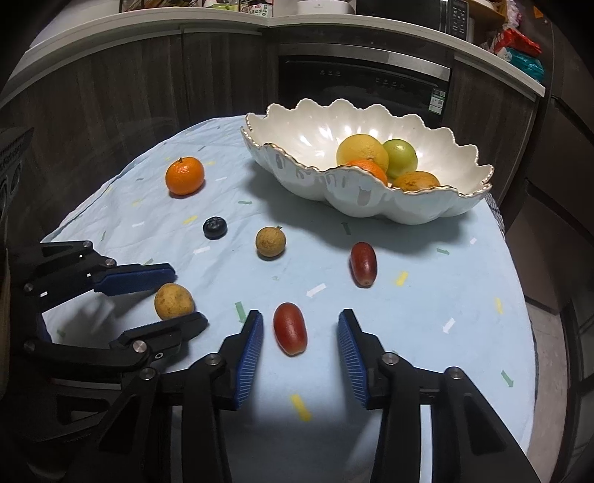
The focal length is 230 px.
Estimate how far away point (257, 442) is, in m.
0.082
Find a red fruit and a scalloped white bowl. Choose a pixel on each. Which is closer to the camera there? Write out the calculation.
Red fruit: at (289, 324), depth ≈ 11.8 cm
Scalloped white bowl: at (296, 143), depth ≈ 28.8 cm
Comparison: 11.8 < 28.8
Closer to the camera: red fruit
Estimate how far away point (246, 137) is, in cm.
17.9
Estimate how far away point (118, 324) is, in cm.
11.9
